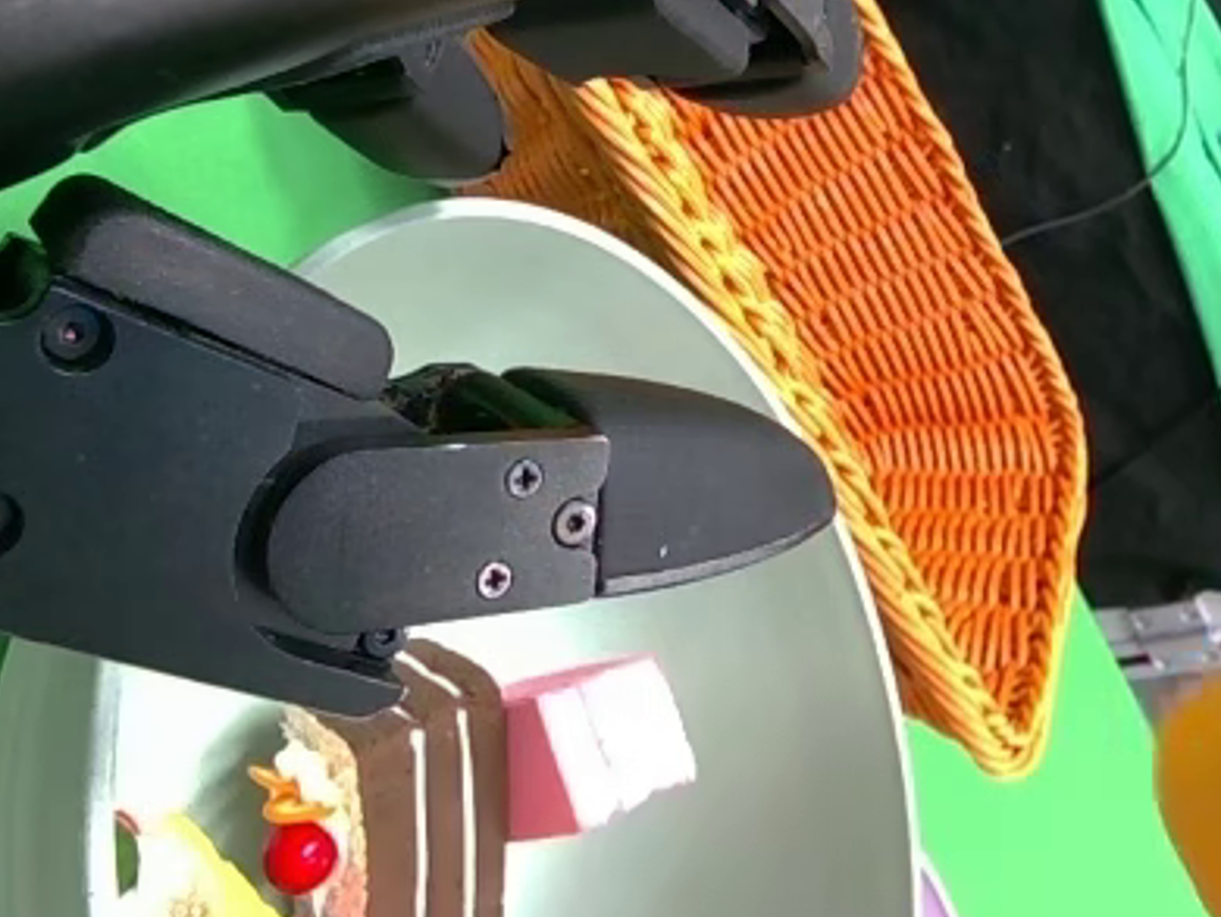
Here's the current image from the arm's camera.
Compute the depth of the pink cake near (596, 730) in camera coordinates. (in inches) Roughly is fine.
10 in
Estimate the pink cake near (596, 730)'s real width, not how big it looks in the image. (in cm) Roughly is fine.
4 cm
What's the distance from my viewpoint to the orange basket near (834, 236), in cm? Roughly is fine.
48 cm
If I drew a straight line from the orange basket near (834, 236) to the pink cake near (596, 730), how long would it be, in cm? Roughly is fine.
27 cm
